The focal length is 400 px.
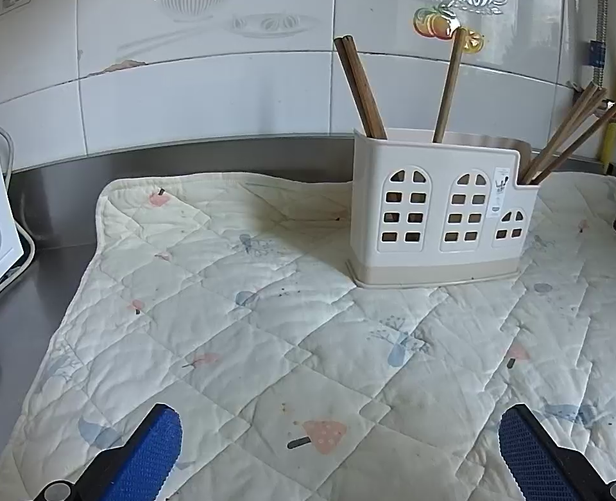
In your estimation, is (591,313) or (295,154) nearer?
(591,313)

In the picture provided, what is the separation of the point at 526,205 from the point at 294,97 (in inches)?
11.75

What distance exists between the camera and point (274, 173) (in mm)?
485

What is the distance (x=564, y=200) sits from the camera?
0.508 metres

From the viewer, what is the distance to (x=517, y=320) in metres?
0.322

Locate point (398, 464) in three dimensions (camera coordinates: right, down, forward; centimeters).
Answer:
(5.2, 12.4, 20.2)

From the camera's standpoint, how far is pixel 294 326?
320 millimetres

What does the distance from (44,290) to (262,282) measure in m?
0.281

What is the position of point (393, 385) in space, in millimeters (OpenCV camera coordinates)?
(59, 94, 261)

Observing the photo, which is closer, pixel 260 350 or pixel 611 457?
pixel 611 457

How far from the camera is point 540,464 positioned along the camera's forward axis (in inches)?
2.78

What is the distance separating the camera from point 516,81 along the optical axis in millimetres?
463

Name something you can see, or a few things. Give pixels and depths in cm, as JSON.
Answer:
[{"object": "quilted mat", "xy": [337, 369], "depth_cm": 27.5}, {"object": "steel worktop", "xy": [42, 279], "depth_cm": 42.6}]

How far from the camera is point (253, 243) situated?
0.460m

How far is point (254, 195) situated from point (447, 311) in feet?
0.880

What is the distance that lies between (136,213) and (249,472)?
36.9cm

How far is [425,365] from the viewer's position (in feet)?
0.911

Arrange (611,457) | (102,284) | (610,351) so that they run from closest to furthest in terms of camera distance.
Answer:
(611,457) < (610,351) < (102,284)
